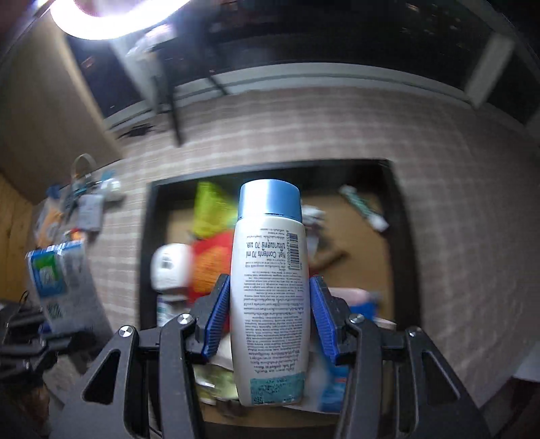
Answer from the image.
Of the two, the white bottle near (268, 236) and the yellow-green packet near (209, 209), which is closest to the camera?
Closer: the white bottle
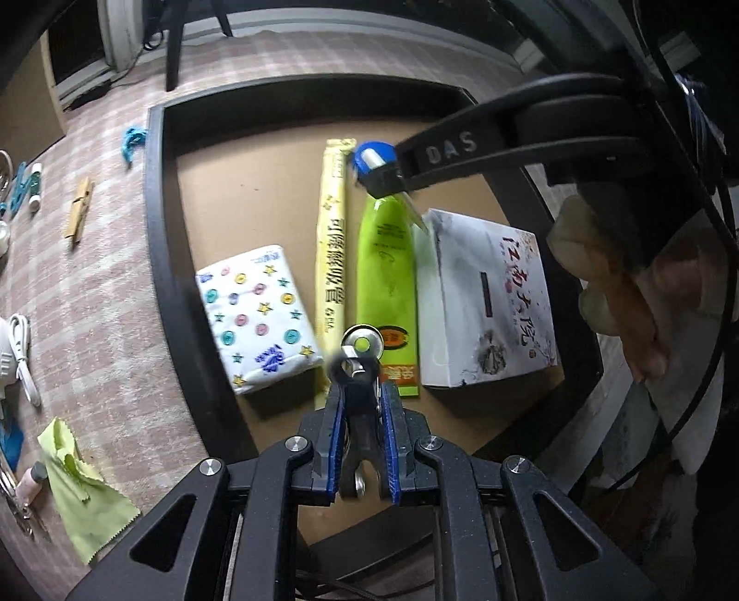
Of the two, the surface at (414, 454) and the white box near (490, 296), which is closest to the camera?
Closer: the surface at (414, 454)
